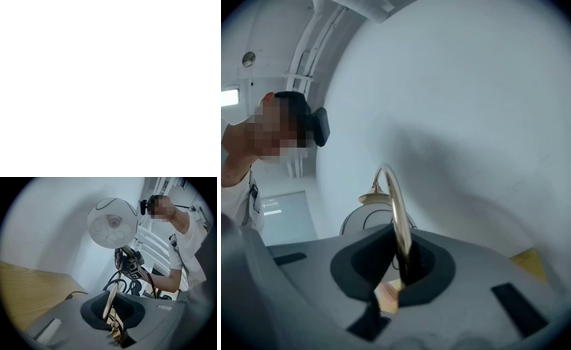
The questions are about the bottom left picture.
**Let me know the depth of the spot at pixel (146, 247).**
1.22 metres.

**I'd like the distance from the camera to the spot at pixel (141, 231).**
0.92 metres.

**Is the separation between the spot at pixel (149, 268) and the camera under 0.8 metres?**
No.

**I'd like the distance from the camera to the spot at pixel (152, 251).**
1.22 metres.

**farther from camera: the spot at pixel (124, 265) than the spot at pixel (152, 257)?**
No.

